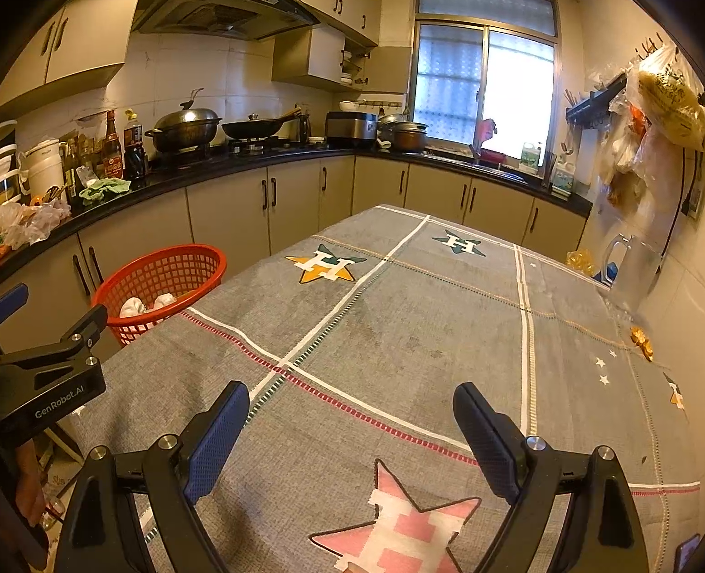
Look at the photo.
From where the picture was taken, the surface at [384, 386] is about 0.209 m away.
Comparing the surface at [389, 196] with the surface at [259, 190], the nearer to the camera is the surface at [259, 190].
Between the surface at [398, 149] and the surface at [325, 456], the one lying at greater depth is the surface at [398, 149].
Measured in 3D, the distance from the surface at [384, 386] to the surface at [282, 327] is 0.111 m.
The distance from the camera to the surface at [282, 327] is 0.257 m.
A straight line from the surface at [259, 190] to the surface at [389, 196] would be 0.852 m long.
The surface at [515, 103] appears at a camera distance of 1.440 m.
